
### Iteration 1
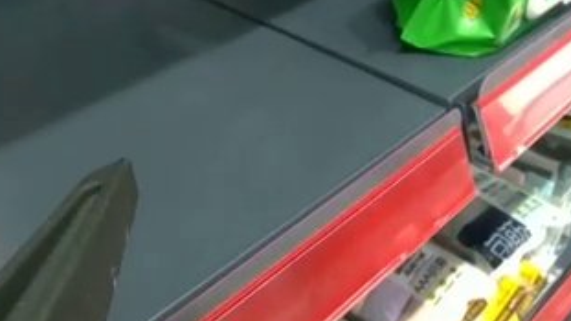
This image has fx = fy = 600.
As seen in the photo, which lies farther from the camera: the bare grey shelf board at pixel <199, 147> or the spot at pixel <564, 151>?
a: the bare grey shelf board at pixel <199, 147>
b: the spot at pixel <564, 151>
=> b
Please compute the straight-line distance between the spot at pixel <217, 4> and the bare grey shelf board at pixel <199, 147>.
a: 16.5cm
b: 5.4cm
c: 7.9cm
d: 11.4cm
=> a
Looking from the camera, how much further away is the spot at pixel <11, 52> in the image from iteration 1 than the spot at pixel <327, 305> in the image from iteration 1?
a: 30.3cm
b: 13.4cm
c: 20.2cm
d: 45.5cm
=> b

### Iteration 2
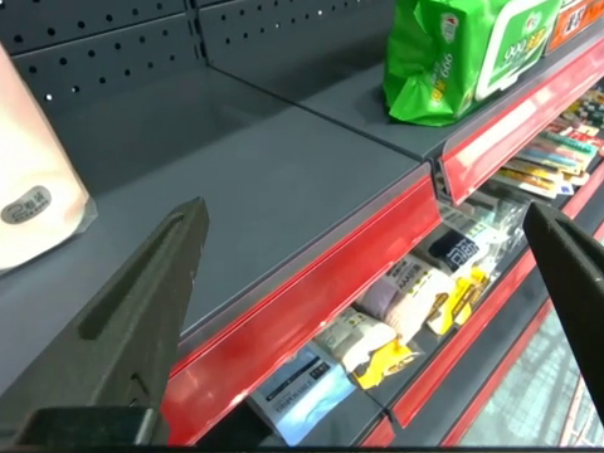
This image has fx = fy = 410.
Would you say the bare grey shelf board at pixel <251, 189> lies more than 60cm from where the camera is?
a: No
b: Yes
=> a
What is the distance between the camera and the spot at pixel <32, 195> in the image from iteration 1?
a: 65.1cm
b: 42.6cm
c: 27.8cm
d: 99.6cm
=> c
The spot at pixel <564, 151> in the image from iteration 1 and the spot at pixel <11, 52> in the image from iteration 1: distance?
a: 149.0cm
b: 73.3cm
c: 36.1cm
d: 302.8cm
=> b

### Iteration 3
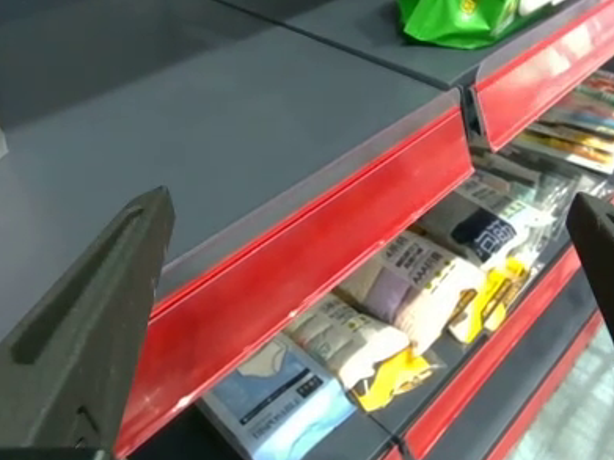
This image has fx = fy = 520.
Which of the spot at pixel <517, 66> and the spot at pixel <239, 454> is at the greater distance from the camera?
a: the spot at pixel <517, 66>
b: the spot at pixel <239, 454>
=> b
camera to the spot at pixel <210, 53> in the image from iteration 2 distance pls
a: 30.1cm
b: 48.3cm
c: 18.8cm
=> b
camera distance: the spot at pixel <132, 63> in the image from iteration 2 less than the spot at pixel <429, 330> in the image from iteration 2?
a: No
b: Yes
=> b
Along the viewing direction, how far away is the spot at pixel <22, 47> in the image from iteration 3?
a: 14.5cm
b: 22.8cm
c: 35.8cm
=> c
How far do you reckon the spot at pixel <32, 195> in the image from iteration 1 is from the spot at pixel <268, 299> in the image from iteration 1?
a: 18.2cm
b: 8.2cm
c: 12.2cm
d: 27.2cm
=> c
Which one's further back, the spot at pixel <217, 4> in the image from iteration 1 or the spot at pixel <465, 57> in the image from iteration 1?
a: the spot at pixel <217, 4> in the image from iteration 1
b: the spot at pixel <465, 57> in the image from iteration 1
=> a
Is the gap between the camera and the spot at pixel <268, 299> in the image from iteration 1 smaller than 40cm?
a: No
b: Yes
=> b
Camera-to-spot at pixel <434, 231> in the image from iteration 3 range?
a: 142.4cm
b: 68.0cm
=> b
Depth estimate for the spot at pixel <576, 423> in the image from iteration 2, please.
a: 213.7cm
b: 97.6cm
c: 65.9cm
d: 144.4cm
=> b
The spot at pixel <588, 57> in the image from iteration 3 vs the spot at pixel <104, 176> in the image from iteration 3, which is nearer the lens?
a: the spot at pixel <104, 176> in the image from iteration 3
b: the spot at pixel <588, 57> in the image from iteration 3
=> a
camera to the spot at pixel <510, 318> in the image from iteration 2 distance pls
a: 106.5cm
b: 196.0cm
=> a
